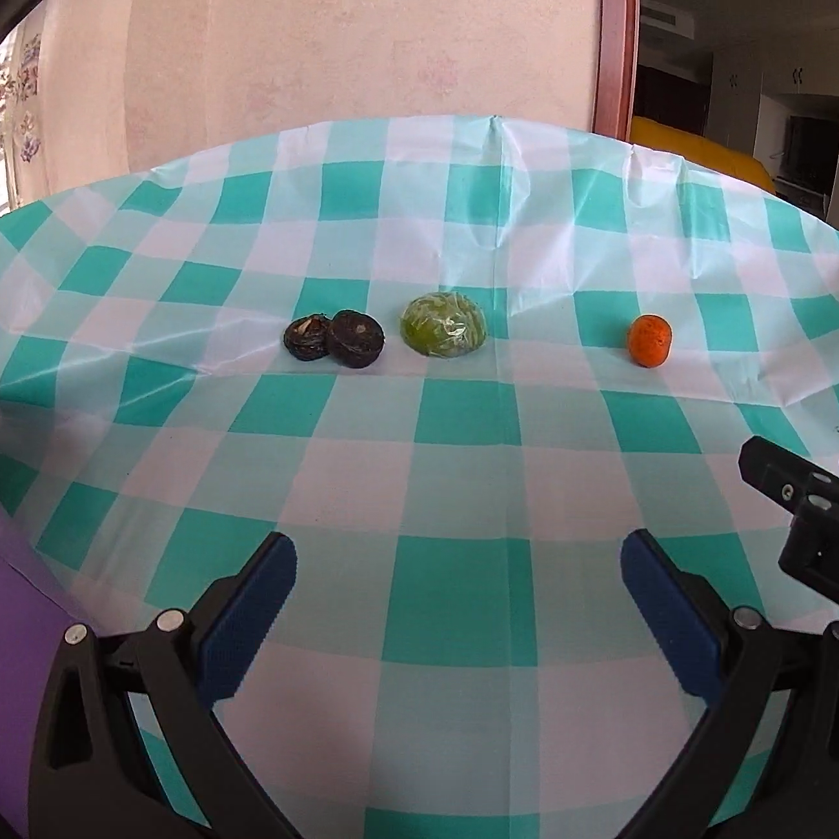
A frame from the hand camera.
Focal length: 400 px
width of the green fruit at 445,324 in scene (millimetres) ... 59
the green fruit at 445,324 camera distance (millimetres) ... 262
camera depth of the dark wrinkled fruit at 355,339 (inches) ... 9.8
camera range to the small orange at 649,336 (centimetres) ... 25.7
